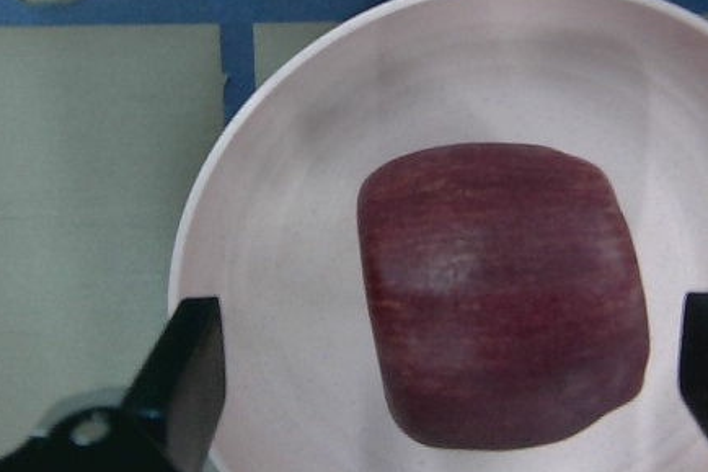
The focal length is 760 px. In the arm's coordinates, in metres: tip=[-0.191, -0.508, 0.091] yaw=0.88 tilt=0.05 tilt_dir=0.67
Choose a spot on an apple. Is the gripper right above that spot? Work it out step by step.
Apple: at (500, 317)
Going straight down, the gripper lands at: (448, 313)
Error right in the image ≈ 0.011 m
Error up in the image ≈ -0.001 m
Image right, in the arm's axes = (cos(yaw), sin(yaw)) = (cos(0.88), sin(0.88)) = (0.637, 0.771)
Image up, in the arm's axes = (-sin(yaw), cos(yaw)) = (-0.771, 0.637)
Move = error right × image right + error up × image up = 0.011 × (0.637, 0.771) + (-0.001) × (-0.771, 0.637) = (0.008, 0.008) m
New position = tip + move = (-0.191, -0.508) + (0.008, 0.008) = (-0.183, -0.500) m
Distance to move = √(0.008² + 0.008²) = 0.011 m
Lined up (within 0.02 m)? 0.011 < 0.02, so yes
